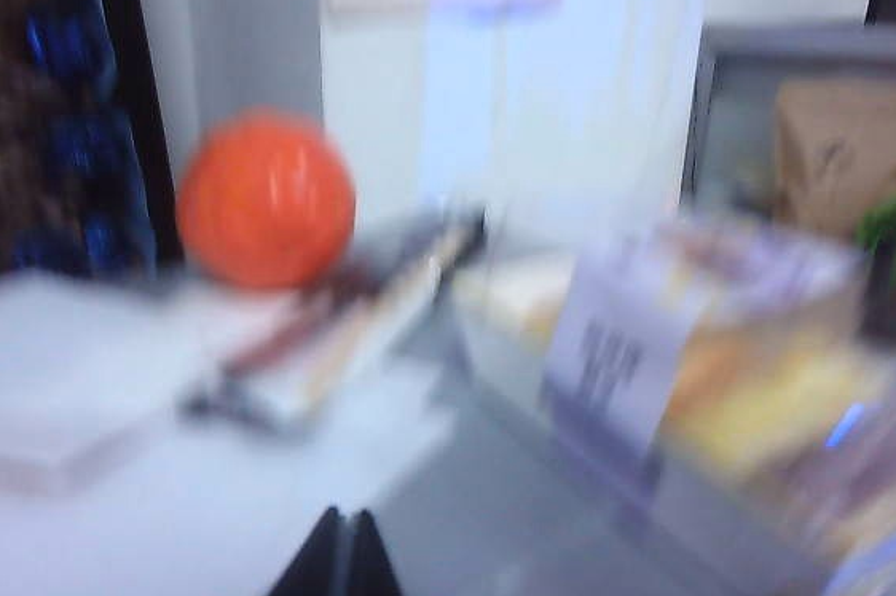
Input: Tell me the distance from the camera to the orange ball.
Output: roughly 286 mm
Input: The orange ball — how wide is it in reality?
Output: roughly 72 mm
